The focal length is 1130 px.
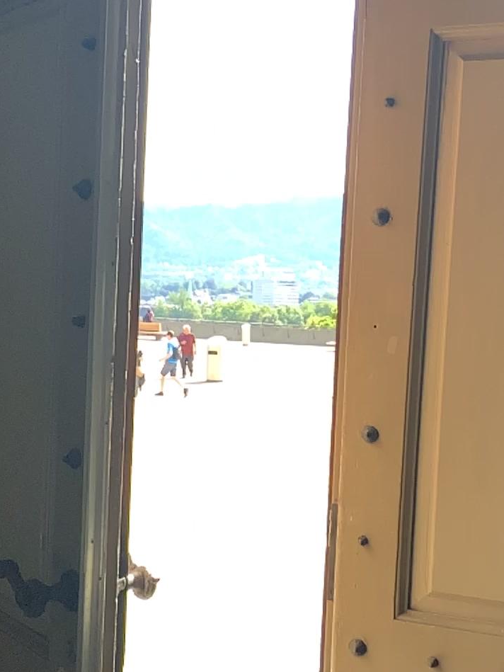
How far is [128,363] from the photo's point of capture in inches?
86.1

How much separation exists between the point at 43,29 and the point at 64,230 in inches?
16.7

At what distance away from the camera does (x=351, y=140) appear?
107 inches

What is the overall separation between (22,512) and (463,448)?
1.02 meters

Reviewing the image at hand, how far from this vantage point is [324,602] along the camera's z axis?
2749mm

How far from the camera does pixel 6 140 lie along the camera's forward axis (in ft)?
8.14

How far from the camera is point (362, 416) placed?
2.72 m

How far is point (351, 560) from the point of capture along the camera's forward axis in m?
2.73

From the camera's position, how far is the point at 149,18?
6.92 feet

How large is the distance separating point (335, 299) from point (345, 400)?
243mm

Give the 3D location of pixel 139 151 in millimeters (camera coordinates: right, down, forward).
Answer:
(-212, -346, 2127)

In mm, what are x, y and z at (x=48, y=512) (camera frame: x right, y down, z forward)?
(-416, 361, 2300)

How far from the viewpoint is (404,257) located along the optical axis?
2694 millimetres

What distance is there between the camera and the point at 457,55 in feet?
8.64

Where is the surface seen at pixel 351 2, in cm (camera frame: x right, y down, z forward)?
(23, -78, 271)
